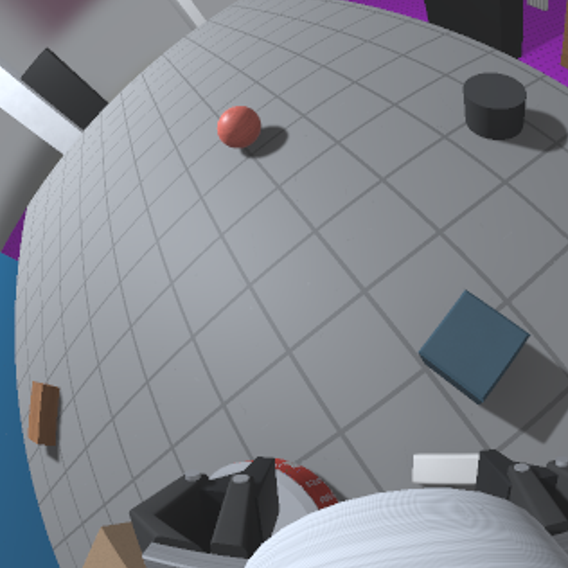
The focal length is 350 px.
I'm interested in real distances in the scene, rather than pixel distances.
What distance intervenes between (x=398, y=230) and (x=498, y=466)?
0.507 ft

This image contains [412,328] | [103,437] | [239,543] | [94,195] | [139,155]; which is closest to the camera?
[239,543]

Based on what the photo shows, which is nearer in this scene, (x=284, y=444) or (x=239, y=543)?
(x=239, y=543)

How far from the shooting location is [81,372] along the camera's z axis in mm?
315

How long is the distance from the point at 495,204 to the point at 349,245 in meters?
0.097

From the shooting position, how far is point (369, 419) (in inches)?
6.74

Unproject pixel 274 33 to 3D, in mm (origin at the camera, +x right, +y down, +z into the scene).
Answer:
(-33, -358, 410)

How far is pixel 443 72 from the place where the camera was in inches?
9.59

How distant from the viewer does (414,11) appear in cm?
163.2

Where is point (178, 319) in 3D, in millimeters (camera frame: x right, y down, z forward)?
(-84, 26, 266)

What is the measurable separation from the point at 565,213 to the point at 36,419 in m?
0.510

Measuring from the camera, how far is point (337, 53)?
319 mm

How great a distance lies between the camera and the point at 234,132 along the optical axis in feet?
0.917

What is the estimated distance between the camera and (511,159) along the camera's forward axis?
0.612ft

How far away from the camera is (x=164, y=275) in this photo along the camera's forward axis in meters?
0.294

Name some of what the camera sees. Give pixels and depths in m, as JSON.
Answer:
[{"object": "cube", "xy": [473, 347], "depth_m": 0.128}, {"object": "ball", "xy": [238, 126], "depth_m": 0.277}, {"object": "block", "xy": [44, 414], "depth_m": 0.306}, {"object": "cap", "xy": [495, 105], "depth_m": 0.174}, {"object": "plug", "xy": [446, 468], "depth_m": 0.135}]

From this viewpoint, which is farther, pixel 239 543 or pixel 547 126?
pixel 547 126

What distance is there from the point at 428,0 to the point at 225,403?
1.960 meters
